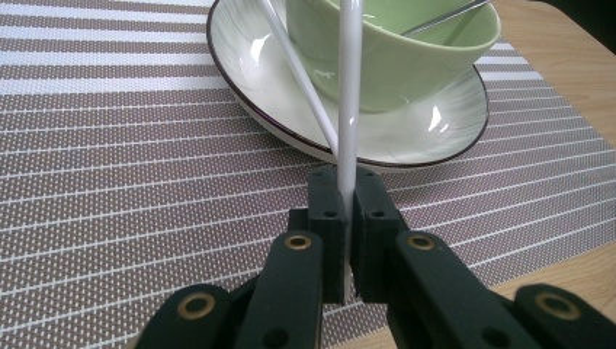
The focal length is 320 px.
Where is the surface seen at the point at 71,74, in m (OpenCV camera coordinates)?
(-0.129, -0.054, 0.171)

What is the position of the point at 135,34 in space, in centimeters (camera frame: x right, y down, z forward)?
(-11.0, -9.0, 20.1)

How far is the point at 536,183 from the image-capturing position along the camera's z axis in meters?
0.214

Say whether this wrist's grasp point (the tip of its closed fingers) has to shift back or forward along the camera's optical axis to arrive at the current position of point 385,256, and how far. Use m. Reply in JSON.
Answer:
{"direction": "back", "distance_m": 0.034}

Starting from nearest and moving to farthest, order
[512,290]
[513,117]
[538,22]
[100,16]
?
[512,290]
[100,16]
[513,117]
[538,22]

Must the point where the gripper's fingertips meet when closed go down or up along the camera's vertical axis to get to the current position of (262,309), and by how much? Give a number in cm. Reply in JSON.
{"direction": "down", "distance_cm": 1.6}

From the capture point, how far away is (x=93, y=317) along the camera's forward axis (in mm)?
114

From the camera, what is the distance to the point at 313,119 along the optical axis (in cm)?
18.8

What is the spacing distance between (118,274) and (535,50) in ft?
1.384

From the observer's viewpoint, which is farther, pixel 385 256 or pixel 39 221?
pixel 39 221

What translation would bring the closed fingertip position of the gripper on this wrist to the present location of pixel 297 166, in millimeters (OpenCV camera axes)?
(-16, -11, 61)

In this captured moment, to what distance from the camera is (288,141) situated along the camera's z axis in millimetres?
153

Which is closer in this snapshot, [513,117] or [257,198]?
[257,198]

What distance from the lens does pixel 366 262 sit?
79 mm

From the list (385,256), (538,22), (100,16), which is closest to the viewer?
(385,256)

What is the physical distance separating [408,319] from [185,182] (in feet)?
0.394

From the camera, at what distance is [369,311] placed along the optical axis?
139mm

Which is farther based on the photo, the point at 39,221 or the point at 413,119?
the point at 413,119

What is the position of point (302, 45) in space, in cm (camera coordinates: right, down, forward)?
(-0.2, -6.7, 16.4)

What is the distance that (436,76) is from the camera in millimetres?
154

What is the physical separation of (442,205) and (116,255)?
167 millimetres

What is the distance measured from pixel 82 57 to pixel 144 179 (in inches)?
3.68

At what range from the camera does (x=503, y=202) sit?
0.197m

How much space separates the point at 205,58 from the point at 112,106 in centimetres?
6.6

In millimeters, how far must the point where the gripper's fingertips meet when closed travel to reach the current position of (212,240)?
64

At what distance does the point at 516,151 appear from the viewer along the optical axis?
22.9 centimetres
